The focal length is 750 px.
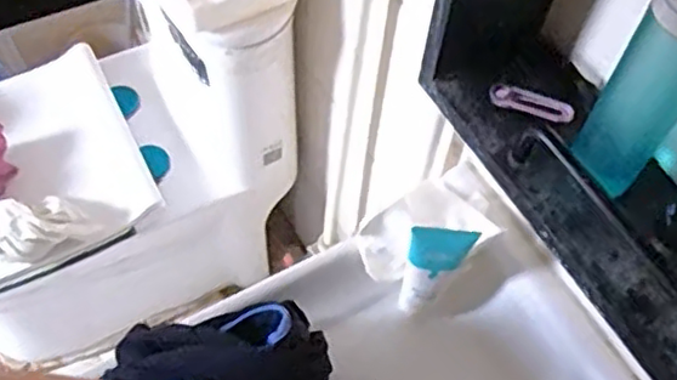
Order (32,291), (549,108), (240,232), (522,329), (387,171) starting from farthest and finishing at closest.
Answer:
(240,232) > (32,291) > (387,171) > (522,329) > (549,108)

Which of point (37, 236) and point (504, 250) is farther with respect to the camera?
point (37, 236)

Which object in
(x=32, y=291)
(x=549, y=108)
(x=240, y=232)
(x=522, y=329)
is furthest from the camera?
(x=240, y=232)

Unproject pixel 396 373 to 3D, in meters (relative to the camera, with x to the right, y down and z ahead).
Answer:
(0.058, 0.183, 0.755)

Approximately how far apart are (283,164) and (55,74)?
1.415 feet

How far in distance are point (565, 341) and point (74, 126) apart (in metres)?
0.887

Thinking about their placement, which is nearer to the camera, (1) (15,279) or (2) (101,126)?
(1) (15,279)

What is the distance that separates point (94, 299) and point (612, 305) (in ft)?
3.329

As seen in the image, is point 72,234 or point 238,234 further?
point 238,234

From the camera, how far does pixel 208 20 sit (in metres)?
0.882

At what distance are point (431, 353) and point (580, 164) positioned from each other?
1.075 ft

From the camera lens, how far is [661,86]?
42.3 cm

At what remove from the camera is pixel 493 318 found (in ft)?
2.442

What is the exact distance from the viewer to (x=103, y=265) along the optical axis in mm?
1227

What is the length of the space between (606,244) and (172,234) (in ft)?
2.922

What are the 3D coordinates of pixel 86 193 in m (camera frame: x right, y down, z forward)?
(-0.406, 0.006, 1.216)

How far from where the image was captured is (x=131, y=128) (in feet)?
4.226

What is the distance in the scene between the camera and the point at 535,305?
72.6 cm

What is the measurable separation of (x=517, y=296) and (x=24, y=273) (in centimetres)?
74.3

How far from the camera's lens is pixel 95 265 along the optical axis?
120.7cm

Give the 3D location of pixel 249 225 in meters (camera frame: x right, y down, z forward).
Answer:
(-0.157, 0.062, 1.326)

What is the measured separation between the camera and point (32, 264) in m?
1.102

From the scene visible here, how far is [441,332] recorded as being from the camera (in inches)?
29.89
